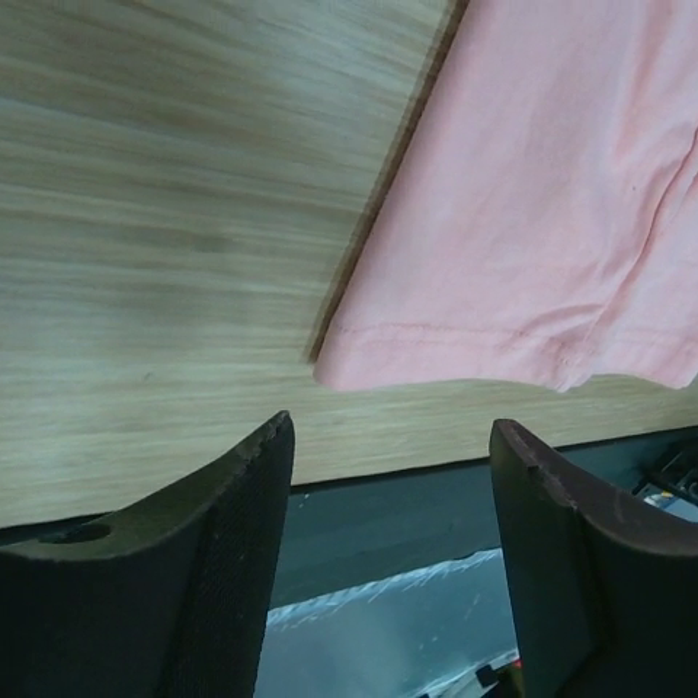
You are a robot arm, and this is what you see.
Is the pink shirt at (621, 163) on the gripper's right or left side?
right

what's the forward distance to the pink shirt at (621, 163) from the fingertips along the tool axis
76 mm

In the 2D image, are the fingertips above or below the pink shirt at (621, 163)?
below

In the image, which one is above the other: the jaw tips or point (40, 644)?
the jaw tips

